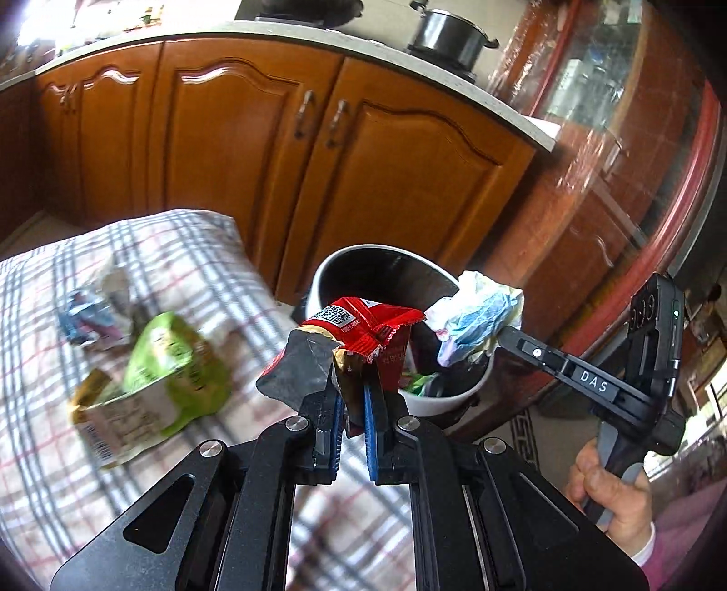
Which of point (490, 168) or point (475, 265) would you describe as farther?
point (475, 265)

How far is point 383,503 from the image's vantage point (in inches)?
5.82

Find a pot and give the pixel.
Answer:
(448, 33)

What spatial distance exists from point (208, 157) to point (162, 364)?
1.909 ft

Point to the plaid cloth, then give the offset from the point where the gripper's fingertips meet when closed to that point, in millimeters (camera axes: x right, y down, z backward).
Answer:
(191,254), offset (-151, -77, -104)

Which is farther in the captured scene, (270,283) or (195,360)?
(270,283)

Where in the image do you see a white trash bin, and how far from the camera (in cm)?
[454,398], 20.3 cm

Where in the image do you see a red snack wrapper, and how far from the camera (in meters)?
(363, 328), 0.113 meters

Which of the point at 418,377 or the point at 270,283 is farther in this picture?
the point at 270,283

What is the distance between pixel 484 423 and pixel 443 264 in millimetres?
389

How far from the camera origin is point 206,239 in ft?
0.86

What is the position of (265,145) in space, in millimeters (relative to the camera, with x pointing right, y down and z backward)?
(-181, -330, -519)

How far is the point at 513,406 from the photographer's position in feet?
1.32

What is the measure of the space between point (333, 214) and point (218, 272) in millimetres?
434

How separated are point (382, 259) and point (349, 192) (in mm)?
310

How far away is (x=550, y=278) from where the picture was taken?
1.646ft

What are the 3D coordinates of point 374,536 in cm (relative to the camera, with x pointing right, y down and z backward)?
(1.5, 14.9, -12.9)

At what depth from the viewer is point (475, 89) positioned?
370mm

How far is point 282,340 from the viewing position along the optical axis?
0.21m

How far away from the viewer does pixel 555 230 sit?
1.492 ft

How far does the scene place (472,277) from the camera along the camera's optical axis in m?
0.19

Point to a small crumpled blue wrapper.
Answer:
(91, 313)
